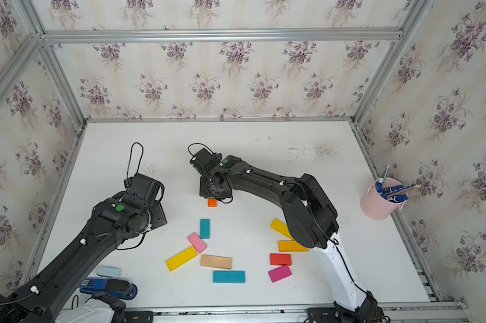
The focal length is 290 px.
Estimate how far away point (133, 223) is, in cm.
57.1
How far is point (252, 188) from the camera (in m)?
0.66
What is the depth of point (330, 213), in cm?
59.9
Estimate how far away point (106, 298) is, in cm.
66.6
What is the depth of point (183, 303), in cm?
78.8
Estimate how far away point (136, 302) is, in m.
0.80
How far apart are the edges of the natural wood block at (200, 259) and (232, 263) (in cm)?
9.4
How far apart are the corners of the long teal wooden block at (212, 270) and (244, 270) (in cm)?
9.2
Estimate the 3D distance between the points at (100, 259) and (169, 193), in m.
0.49
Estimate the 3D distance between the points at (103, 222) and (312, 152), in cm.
83.9
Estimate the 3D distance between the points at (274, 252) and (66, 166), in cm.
83.9
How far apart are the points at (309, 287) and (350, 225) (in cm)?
25.2
